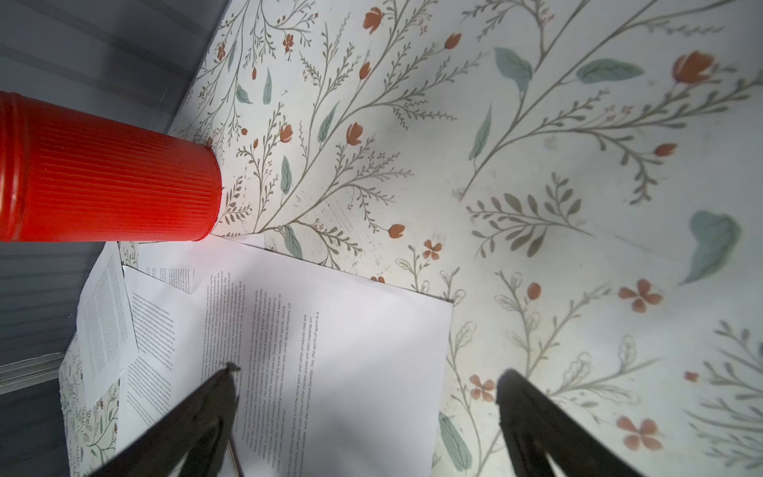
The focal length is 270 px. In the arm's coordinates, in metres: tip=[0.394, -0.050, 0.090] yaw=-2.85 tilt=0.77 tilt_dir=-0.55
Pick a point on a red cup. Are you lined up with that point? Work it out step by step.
Red cup: at (99, 179)
Going straight down, the gripper lands at: (435, 331)
Error right in the image ≈ -0.231 m
Error up in the image ≈ 0.099 m
Image right, in the arm's axes = (cos(yaw), sin(yaw)) = (cos(-2.85), sin(-2.85)) = (-0.958, -0.287)
Image up, in the arm's axes = (-sin(yaw), cos(yaw)) = (0.287, -0.958)
Move = error right · image right + error up · image up = -0.231 · (-0.958, -0.287) + 0.099 · (0.287, -0.958) = (0.250, -0.029) m
New position = tip + move = (0.394, -0.050) + (0.250, -0.029) = (0.644, -0.079) m
Length of the move = √(0.250² + (-0.029)²) = 0.252 m
Lined up (within 0.02 m)? 0.252 ≥ 0.02, so no
